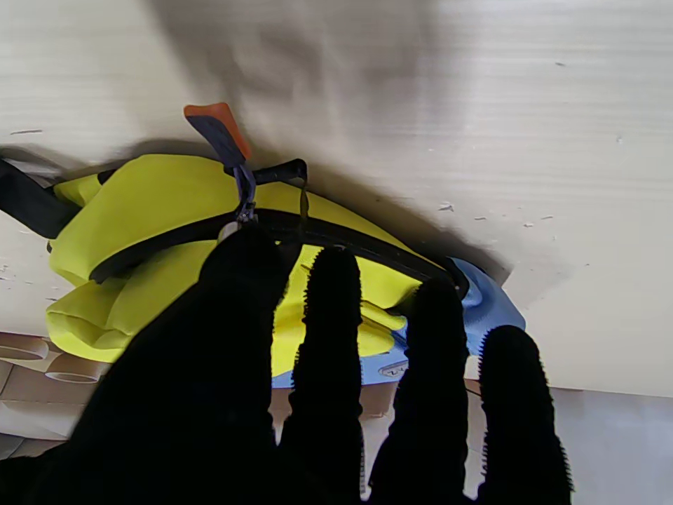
**What distance separates pixel x=384, y=265 from the camera?
(1) 35.6 cm
(2) 20.5 cm**
(2)

**From the camera, how far is pixel x=588, y=153?
(1) 27.5 cm
(2) 11.0 cm
(3) 17.4 cm**
(3)

**I need to know: is pixel x=486, y=42 nearer the camera than pixel x=69, y=165 is?
(1) Yes
(2) No**
(1)

**Is pixel x=200, y=146 less than 10 cm out from the lens?
(1) No
(2) Yes**
(1)

